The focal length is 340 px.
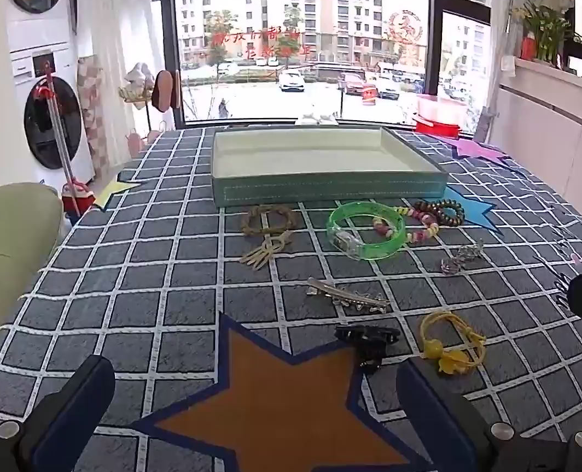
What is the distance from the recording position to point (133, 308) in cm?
22.8

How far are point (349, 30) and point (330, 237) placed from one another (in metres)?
2.124

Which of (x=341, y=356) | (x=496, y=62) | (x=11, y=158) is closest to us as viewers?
(x=341, y=356)

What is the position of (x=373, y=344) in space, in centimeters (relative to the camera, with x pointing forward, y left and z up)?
(19.1, -5.1, -6.4)

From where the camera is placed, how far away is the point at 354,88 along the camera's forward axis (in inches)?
83.62

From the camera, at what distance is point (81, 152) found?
5.306 feet

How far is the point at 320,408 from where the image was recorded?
170mm

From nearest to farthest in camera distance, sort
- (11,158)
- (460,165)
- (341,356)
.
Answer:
(341,356) < (460,165) < (11,158)

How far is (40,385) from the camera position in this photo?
16.0 centimetres

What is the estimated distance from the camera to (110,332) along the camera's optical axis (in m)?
0.206

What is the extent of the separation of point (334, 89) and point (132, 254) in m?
2.149

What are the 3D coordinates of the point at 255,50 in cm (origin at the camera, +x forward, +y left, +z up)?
(196.5, 20.2, 122.0)

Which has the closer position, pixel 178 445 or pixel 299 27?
pixel 178 445

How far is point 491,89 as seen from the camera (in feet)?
6.217

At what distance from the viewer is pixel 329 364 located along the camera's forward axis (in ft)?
0.646

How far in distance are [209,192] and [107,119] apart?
1.822 metres

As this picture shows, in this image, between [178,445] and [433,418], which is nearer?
[433,418]

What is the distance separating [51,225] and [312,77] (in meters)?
1.972

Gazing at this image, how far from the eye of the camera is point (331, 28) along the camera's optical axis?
1.899 meters

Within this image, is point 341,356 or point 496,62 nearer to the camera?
point 341,356

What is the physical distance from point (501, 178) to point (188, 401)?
1.869ft

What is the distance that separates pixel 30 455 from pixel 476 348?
0.247 m

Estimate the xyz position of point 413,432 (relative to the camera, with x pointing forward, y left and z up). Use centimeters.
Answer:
(15.5, -7.1, -10.6)
